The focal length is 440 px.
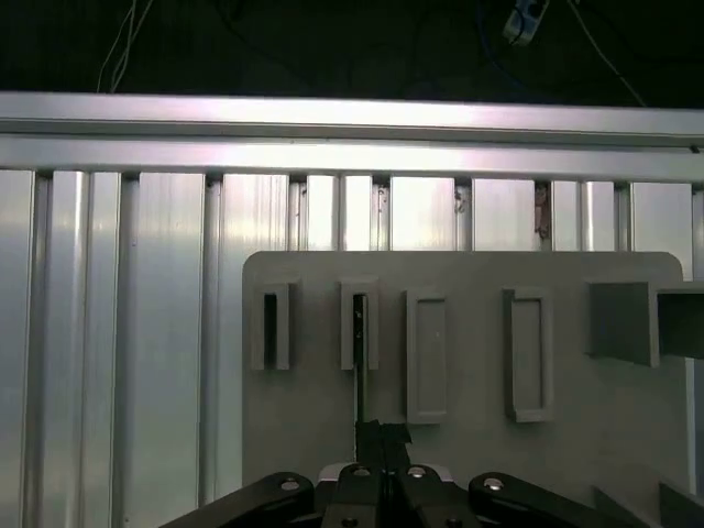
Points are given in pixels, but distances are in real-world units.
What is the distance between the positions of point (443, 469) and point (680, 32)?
1.407 metres

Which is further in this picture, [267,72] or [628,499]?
[267,72]

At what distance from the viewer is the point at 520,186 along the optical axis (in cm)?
21.2

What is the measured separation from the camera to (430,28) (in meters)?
1.055

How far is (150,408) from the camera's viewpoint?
0.201m

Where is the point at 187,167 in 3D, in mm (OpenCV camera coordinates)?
(-77, -49, 207)

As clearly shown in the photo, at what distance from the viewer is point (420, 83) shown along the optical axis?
3.443 ft

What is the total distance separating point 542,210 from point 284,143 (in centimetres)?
13.0

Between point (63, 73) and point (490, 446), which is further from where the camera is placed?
point (63, 73)

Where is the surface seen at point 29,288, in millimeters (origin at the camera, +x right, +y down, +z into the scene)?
(-150, 9, 201)

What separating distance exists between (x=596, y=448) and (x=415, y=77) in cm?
101.2

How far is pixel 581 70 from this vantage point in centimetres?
106.7

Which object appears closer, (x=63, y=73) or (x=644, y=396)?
(x=644, y=396)

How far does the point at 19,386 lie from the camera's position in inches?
7.84

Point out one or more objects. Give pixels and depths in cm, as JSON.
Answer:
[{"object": "grey holder tray", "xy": [473, 463], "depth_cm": 19.7}, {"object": "ram stick", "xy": [358, 375], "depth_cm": 18.8}, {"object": "counter", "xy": [133, 331], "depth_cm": 20.3}]

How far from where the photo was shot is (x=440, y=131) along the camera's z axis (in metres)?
0.211

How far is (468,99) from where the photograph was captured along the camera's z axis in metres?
1.053

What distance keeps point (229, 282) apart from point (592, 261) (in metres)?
0.171
